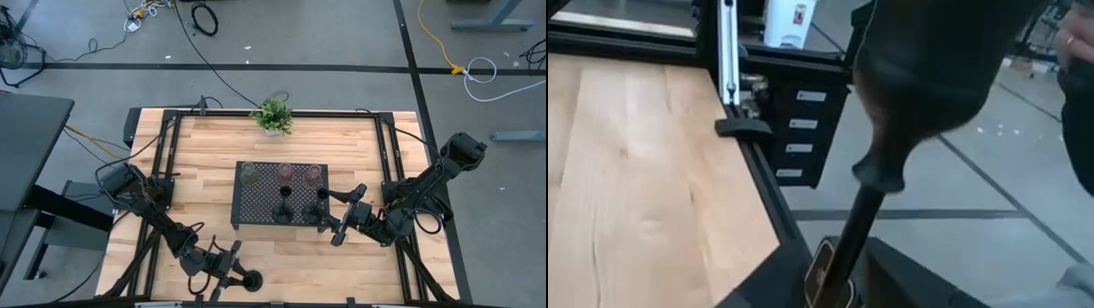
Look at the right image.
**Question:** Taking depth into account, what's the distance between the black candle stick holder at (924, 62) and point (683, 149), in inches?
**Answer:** 14 inches

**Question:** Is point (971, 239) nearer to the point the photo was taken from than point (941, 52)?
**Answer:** no

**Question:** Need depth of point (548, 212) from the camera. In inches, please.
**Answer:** 11 inches

